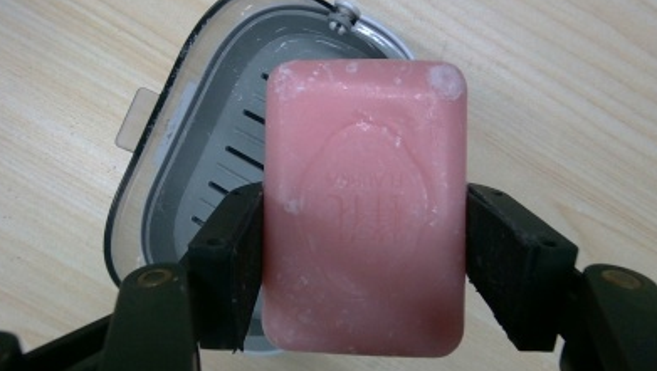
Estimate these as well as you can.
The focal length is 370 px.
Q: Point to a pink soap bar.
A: 362,207
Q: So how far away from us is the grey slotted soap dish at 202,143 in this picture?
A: 15.2 cm
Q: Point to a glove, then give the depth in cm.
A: Not visible
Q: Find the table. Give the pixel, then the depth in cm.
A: 563,86, 17.5 cm
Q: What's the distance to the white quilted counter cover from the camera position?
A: White quilted counter cover not visible
